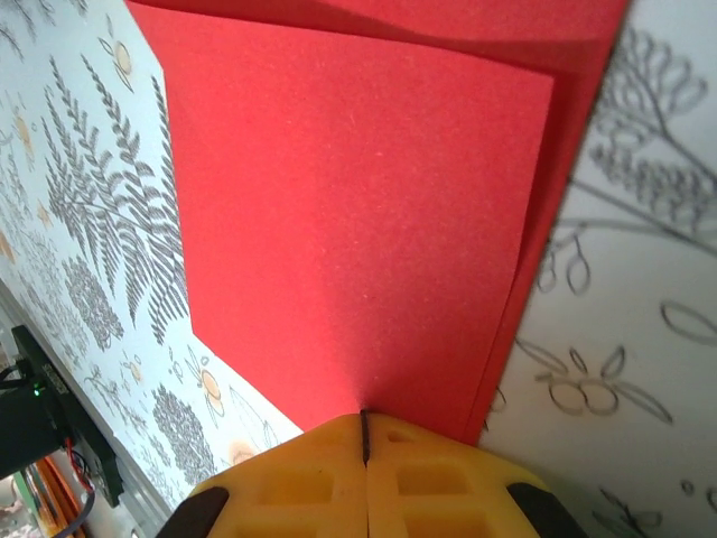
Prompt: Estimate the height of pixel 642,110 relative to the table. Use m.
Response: 0.000 meters

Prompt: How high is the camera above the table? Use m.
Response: 0.055 meters

